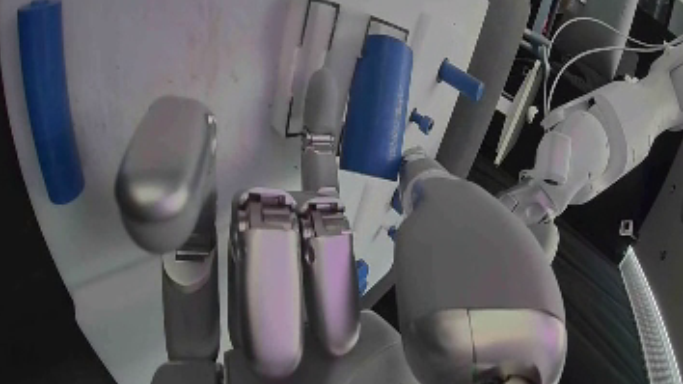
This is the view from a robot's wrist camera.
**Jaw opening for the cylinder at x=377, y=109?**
2.9cm

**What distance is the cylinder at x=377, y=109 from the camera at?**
12.8cm

